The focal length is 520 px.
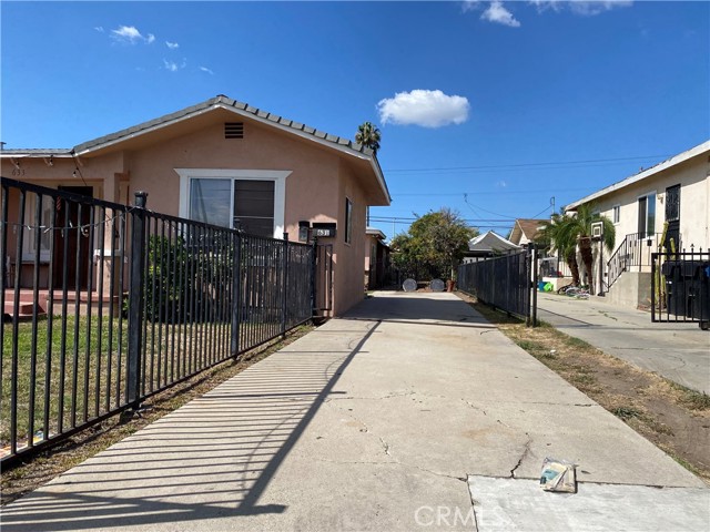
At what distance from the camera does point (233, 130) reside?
11.8 m

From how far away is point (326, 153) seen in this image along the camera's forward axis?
38.2 ft

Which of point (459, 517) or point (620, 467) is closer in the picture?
point (459, 517)

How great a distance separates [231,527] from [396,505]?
93cm

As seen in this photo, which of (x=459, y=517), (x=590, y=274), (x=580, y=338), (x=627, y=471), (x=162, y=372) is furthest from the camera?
(x=590, y=274)

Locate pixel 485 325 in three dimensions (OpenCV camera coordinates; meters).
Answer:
(2.89, 1.32, 11.63)

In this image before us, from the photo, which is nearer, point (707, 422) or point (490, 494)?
point (490, 494)

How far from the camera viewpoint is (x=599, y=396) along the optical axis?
5664 millimetres

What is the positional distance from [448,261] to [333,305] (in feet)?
73.4

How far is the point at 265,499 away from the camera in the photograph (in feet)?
9.95

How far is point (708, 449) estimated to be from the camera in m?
4.13

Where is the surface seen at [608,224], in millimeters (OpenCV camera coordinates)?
(10450, -1715, 21625)

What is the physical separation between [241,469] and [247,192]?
29.8ft

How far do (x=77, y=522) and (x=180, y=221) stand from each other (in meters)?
2.90

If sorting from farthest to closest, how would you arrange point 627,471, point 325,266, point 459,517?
point 325,266
point 627,471
point 459,517

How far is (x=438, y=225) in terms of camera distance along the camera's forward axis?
32.8m

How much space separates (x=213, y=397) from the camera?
5.11m

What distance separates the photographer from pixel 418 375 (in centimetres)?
628

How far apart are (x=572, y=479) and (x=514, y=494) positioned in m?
0.44

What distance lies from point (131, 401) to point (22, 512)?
1.64 metres

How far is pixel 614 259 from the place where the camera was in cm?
2081

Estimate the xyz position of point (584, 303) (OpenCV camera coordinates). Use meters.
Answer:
(8.39, 1.36, 19.20)

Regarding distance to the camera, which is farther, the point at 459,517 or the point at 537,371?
the point at 537,371
